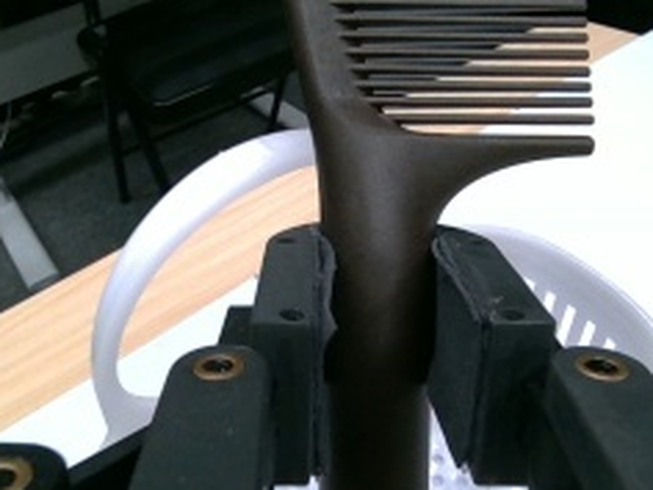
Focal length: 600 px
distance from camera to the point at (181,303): 0.308 meters
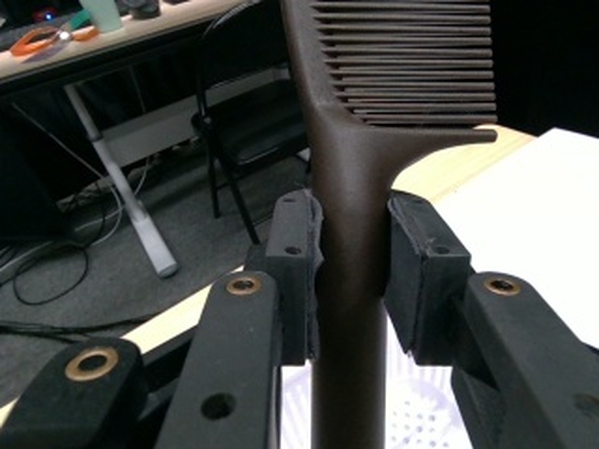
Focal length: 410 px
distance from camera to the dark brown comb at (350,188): 0.099 meters
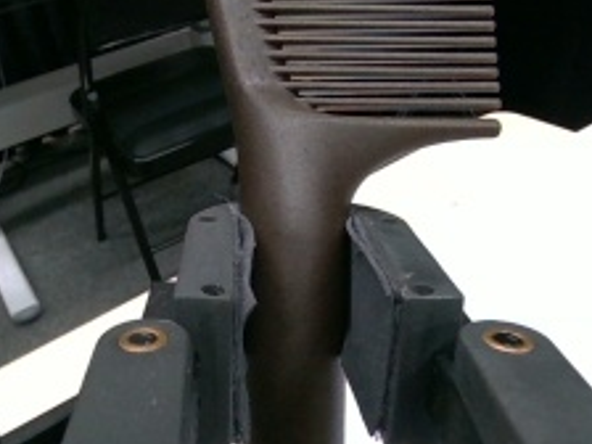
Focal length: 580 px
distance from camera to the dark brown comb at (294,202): 0.100 meters
